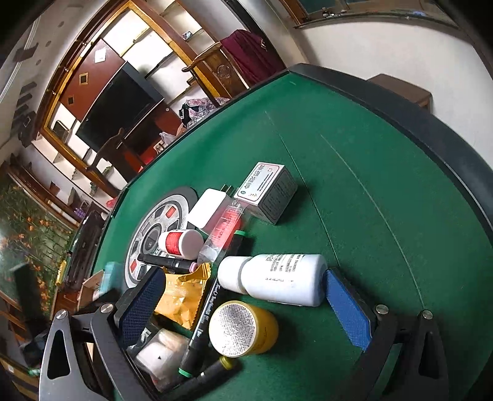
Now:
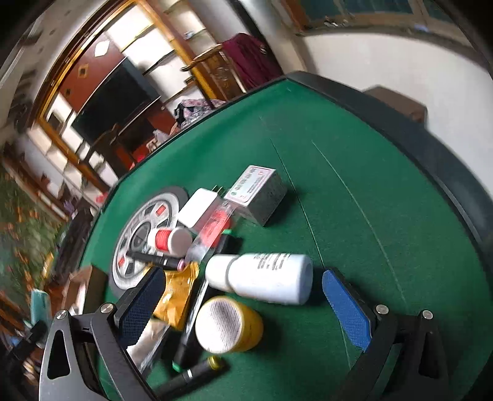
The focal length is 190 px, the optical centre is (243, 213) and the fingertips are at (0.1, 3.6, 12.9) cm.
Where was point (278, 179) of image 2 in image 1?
[288, 175]
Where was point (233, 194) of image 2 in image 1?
[243, 192]
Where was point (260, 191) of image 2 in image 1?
[270, 188]
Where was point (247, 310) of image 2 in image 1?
[261, 313]
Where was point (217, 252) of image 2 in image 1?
[229, 253]
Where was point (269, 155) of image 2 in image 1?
[277, 150]
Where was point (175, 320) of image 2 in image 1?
[189, 322]
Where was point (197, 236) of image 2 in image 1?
[208, 237]
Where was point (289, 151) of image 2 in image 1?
[298, 145]
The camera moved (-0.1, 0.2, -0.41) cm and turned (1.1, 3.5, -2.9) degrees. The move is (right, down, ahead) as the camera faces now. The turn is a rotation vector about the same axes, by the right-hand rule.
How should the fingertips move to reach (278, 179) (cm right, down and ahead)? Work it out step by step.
In image 1: (288, 175)
Lens distortion: small
Without the rotation = (288, 175) rotated by (-1.1, -3.5, 2.9) degrees = (278, 181)
Parallax in y = 181 − 179 = 2 px, too small to triangulate
Depth ≈ 16.7 cm
Right of the camera = (x − centre x) × depth ÷ focal length = (278 − 243) × 16.7 ÷ 190 = 3.1 cm
Down from the camera = (y − centre y) × depth ÷ focal length = (179 − 213) × 16.7 ÷ 190 = -3.0 cm
From the fingertips = (right, down, depth) − fingertips = (3.1, -3.0, 16.7) − (0.1, 3.6, 12.9) = (3.0, -6.6, 3.8) cm
Between the fingers? no
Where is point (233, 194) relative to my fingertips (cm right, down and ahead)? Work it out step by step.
In image 1: (243, 192)
Lens distortion: small
Without the rotation = (243, 192) rotated by (-1.1, -3.5, 2.9) degrees = (232, 195)
Parallax in x = 232 − 233 = -1 px, too small to triangulate
Depth ≈ 17.0 cm
Right of the camera = (x − centre x) × depth ÷ focal length = (233 − 243) × 17.0 ÷ 190 = -0.9 cm
Down from the camera = (y − centre y) × depth ÷ focal length = (194 − 213) × 17.0 ÷ 190 = -1.7 cm
From the fingertips = (right, down, depth) − fingertips = (-0.9, -1.7, 17.0) − (0.1, 3.6, 12.9) = (-1.0, -5.3, 4.1) cm
Between the fingers? no
